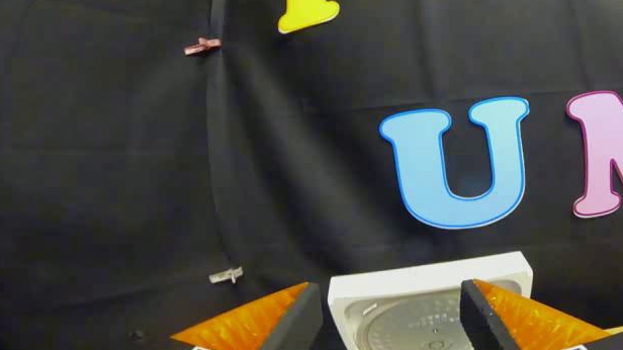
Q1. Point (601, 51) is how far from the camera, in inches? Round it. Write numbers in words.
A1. Sixteen inches

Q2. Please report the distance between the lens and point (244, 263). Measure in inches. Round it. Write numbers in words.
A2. Thirty-six inches

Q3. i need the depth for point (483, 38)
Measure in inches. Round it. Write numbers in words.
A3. Twenty-two inches

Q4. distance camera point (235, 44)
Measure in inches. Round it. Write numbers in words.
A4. Thirty-four inches

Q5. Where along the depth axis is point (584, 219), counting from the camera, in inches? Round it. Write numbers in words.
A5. Twenty inches

